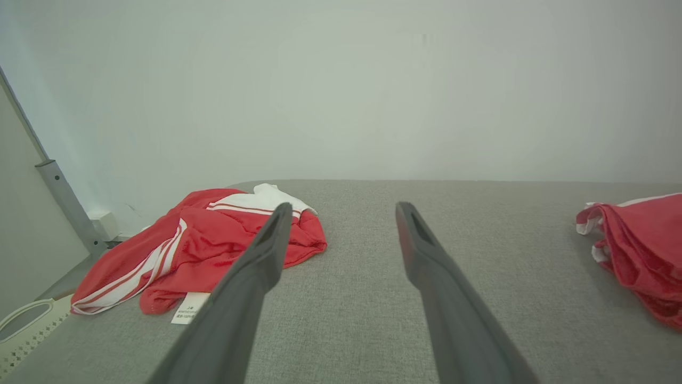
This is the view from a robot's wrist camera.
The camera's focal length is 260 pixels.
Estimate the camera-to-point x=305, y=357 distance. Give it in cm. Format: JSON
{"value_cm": 20.4}

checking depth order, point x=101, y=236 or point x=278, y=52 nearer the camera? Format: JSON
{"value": "point x=278, y=52"}

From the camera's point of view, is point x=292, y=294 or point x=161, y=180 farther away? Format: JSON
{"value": "point x=161, y=180"}

